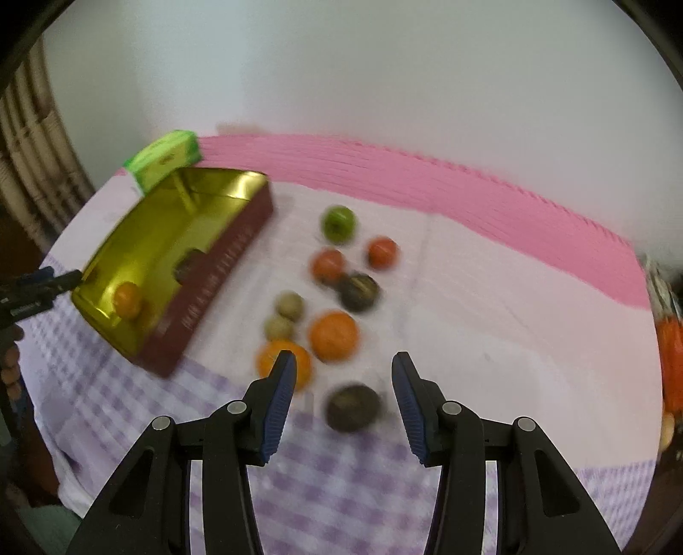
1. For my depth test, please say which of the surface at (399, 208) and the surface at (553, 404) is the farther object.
the surface at (399, 208)
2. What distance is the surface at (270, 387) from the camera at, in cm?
8.8 cm
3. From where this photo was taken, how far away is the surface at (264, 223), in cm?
28.6 cm
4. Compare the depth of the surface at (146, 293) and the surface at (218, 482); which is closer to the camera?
the surface at (218, 482)
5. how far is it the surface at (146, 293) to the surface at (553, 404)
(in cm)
44.8 cm
